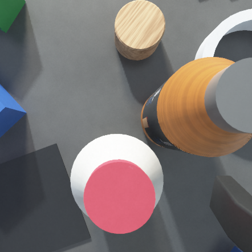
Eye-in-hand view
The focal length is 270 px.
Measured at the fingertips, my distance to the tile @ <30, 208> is 17 cm.
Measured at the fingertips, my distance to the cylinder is 16 cm.
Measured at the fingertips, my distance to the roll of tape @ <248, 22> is 21 cm.
